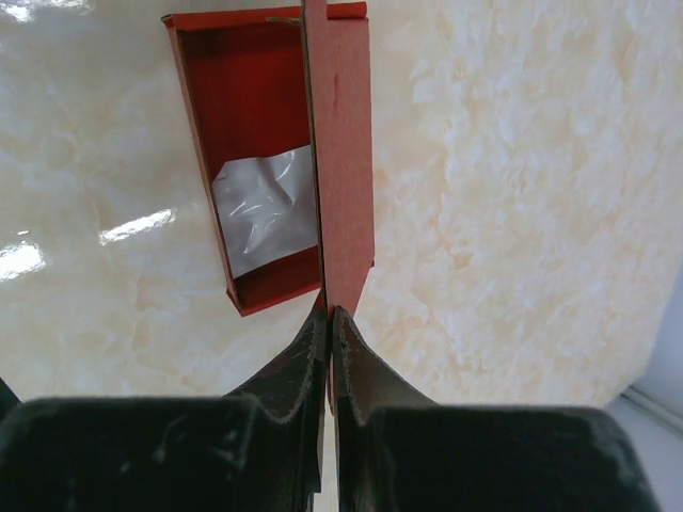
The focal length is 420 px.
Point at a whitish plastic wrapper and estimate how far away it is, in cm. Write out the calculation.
Position in the image: (264, 196)
Opposite edges: (259, 158), (279, 257)
Size in the image = √((279 - 259)² + (257 - 158)²) = 101 px
True size ≈ 5.2 cm
Depth = focal length × true size / size in the image = 420 × 5.2 / 101 = 21.6 cm
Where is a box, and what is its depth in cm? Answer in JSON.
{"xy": [275, 79], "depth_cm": 19.2}
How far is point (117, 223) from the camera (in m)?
0.183
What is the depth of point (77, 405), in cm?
3.3
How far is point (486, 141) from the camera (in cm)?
28.2
